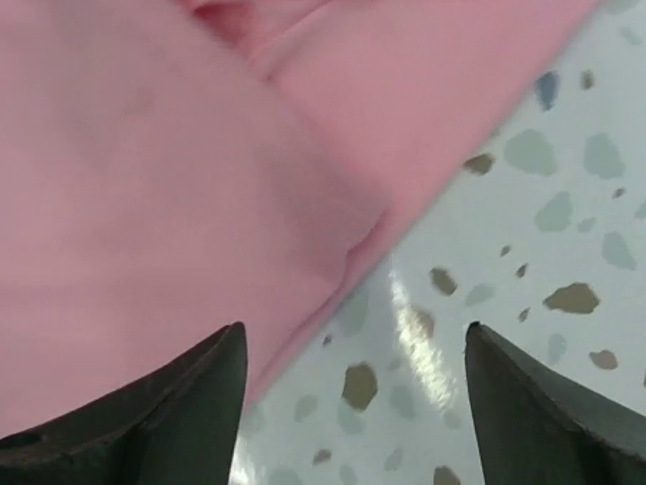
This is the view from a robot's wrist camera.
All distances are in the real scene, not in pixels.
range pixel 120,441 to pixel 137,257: 0.170 metres.
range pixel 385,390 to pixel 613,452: 0.182 metres.
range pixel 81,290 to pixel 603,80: 0.236 metres.
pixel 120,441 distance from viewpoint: 0.074 metres.
